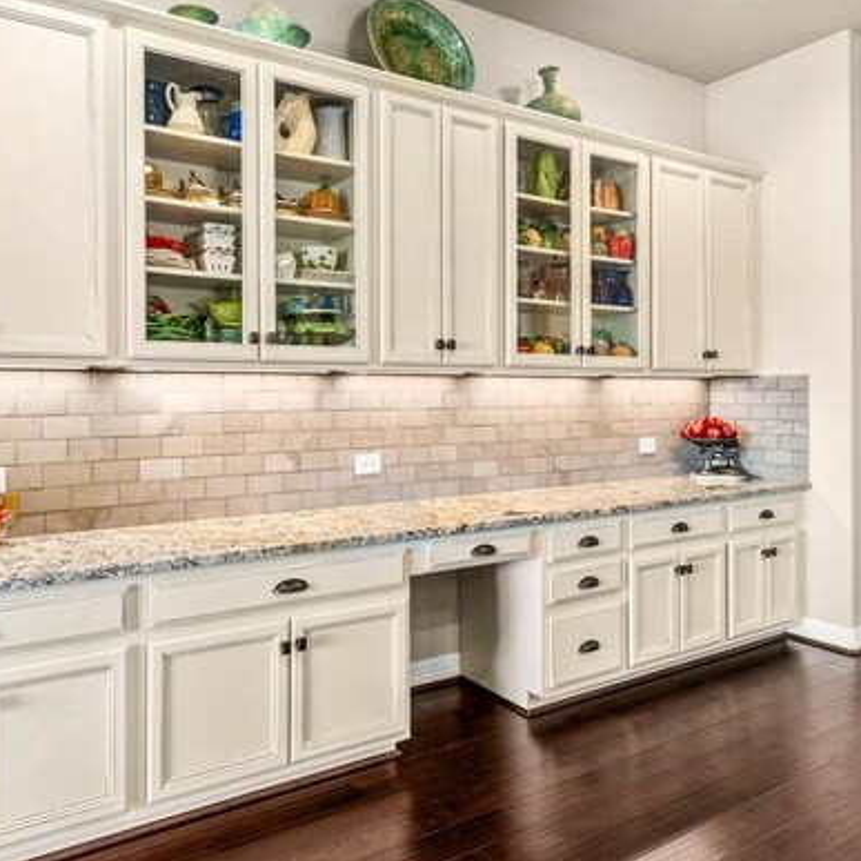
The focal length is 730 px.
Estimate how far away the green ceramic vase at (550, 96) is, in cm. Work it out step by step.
Endpoints: (525, 105), (582, 119)
Actual size: about 27.9 cm
Size in the image = sqrt((582 - 525)^2 + (119 - 105)^2) = 59 px
Distance from the camera = focal length * actual size / size in the image = 730 * 27.9 / 59 = 345.2 cm
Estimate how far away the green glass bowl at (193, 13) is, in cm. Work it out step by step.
Endpoints: (169, 7), (219, 20)
Actual size: about 18.4 cm
Size in the image = sqrt((219 - 169)^2 + (20 - 7)^2) = 52 px
Distance from the camera = focal length * actual size / size in the image = 730 * 18.4 / 52 = 258.3 cm
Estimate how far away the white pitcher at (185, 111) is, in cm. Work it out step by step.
Endpoints: (175, 82), (175, 129)
Actual size: about 16.6 cm
Size in the image = 129 - 82 = 47 px
Distance from the camera = focal length * actual size / size in the image = 730 * 16.6 / 47 = 257.8 cm
